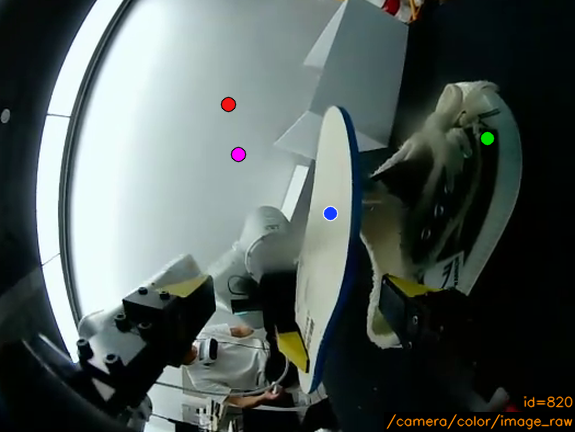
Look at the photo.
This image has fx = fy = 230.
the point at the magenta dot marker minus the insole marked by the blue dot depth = 52.2 inches
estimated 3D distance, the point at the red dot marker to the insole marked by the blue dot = 58.8 inches
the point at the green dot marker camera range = 4.5 inches
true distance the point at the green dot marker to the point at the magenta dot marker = 58.0 inches
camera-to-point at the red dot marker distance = 53.9 inches
